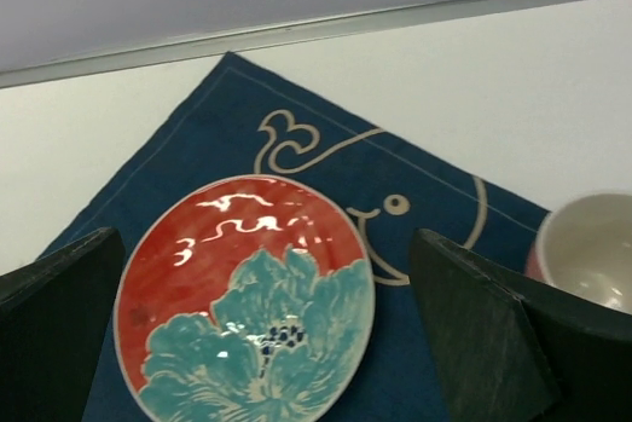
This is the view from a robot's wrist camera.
Q1. If the gripper stays where it is, which is closer to its fingertips, the dark blue placemat at 248,121 or the mug?
A1. the mug

Q2. Name the horizontal side of the plate at 243,321, as seen in the picture, where the gripper is.
A2. right

Q3. After a forward step of 40 millimeters, would the gripper's fingertips sit short of the plate at 243,321? Reply YES or NO.
A3. YES

Q4. To reach the plate at 243,321 in this image, which way should the dark blue placemat at 248,121 go vertically?
A4. down

